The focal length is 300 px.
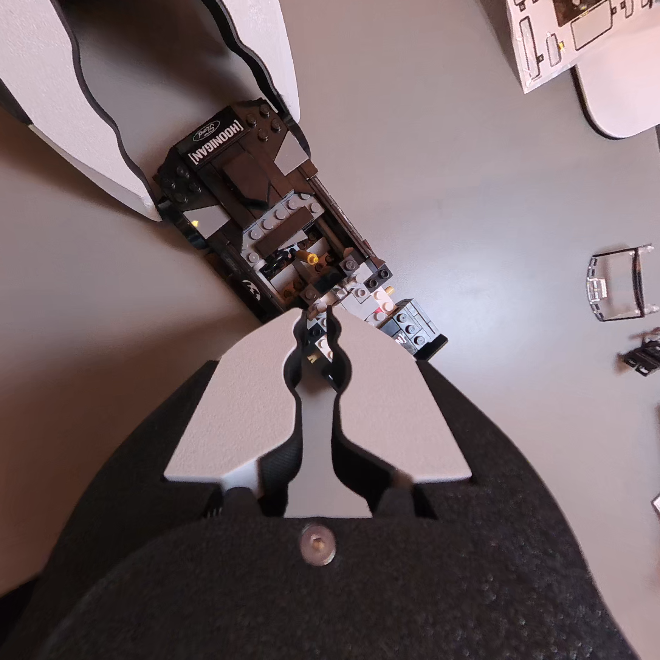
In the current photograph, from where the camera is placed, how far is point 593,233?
0.728ft

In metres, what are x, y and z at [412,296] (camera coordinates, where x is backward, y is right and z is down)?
(-0.196, 0.052, -0.021)

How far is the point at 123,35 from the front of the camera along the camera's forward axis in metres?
0.150

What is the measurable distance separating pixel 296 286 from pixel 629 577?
0.352 metres

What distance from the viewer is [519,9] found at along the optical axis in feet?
0.606

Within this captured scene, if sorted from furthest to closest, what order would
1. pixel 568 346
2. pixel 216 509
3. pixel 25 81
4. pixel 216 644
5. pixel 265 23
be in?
1. pixel 568 346
2. pixel 265 23
3. pixel 25 81
4. pixel 216 509
5. pixel 216 644

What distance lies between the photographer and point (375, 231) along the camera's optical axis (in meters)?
0.187

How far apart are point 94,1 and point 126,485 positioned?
0.226 meters

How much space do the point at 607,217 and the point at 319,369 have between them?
23.2 cm

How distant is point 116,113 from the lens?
15.2 cm

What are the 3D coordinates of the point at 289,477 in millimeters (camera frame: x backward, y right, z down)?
(-77, -10, 38)

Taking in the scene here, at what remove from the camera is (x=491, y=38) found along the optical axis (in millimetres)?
194

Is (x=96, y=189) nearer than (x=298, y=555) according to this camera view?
No

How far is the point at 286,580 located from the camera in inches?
1.78

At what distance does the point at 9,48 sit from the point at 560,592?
0.645 feet

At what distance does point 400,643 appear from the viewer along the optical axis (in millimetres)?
40

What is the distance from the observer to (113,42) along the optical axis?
150 millimetres

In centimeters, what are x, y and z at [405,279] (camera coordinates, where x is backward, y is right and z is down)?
(-19.4, 4.7, -3.2)

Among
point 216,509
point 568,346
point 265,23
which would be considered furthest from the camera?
point 568,346

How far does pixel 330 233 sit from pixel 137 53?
0.135 meters

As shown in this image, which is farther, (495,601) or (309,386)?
(309,386)

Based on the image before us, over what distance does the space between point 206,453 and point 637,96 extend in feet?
1.104

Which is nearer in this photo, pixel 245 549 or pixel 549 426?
pixel 245 549
